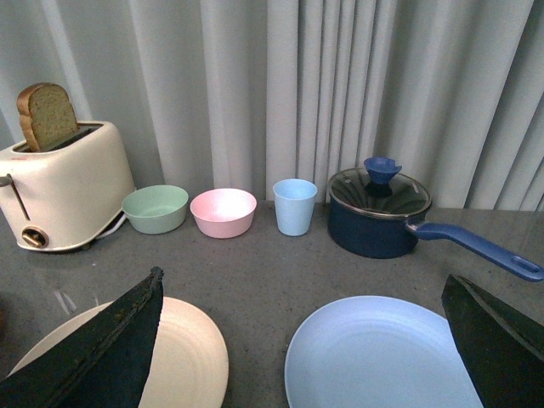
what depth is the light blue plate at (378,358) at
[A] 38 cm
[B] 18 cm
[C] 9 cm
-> A
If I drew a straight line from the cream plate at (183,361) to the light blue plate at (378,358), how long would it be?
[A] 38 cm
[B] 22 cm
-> B
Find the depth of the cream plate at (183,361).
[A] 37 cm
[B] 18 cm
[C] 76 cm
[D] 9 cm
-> A
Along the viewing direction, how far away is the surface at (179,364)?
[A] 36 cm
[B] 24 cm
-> A
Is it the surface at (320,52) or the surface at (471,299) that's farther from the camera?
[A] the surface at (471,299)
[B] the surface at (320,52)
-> B
